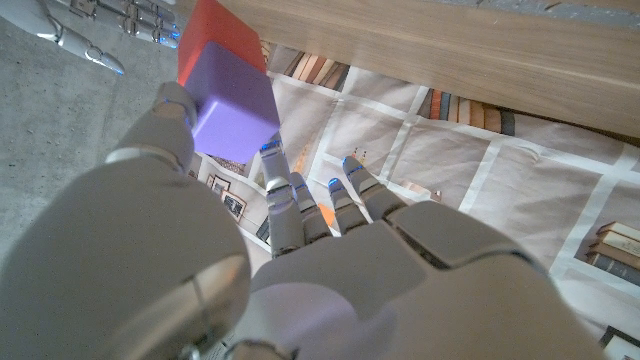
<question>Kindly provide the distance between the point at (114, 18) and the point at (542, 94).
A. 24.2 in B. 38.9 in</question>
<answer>A</answer>
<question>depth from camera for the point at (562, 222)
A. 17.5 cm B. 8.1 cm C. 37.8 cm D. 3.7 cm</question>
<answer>C</answer>
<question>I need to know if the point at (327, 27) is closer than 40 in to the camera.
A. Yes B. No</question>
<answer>A</answer>
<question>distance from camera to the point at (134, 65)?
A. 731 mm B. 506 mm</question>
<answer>A</answer>
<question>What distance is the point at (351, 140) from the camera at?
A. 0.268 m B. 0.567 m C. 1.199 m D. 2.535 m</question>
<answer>B</answer>
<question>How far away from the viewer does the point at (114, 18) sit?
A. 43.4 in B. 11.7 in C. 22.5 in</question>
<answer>B</answer>
